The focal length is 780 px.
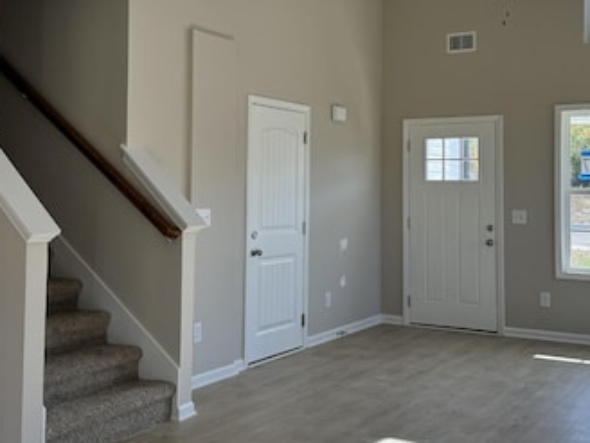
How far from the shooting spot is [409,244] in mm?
7874

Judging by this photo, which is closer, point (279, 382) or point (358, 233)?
point (279, 382)

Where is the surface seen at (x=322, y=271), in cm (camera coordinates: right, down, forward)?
(25, 43, 699)

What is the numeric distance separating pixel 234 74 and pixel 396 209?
2815 millimetres

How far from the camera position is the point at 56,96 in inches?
206

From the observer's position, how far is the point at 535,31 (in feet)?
23.2

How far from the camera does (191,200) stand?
17.7 feet

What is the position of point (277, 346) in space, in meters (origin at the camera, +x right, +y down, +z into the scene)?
(-0.13, 0.99, 6.35)

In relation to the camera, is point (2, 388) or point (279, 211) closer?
point (2, 388)

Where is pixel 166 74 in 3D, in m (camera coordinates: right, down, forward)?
(-0.85, -0.98, 5.18)

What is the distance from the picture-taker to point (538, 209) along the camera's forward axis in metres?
7.14

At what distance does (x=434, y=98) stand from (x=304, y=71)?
1.66m

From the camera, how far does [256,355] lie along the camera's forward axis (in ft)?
20.0

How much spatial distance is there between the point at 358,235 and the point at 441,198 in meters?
0.91

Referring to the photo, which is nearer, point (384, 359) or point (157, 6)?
point (157, 6)

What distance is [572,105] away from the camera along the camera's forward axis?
6918 millimetres

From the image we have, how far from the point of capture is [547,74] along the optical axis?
277 inches

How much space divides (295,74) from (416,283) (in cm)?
260

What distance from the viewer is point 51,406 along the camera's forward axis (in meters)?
4.33

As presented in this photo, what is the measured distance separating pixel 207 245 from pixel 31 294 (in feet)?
5.93

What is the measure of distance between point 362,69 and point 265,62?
1.72 metres

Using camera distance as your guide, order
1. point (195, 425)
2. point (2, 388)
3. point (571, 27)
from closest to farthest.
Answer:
1. point (2, 388)
2. point (195, 425)
3. point (571, 27)

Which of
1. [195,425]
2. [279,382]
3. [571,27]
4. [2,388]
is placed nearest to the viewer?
[2,388]
